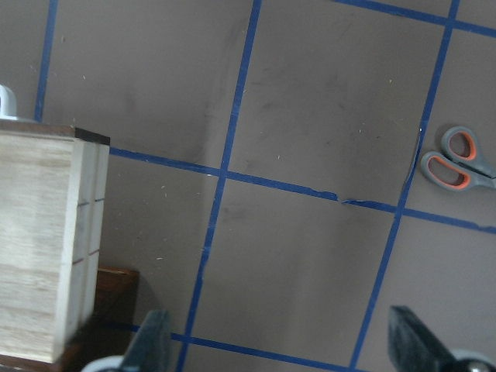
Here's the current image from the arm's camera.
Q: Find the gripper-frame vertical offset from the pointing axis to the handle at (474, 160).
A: Up 6.0 cm.
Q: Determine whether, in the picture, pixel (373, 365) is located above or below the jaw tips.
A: Below.
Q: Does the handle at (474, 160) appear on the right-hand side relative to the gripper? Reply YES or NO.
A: YES.
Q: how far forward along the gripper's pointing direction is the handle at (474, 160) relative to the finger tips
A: 31.5 cm.
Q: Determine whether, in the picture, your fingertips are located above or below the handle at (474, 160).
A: Below.
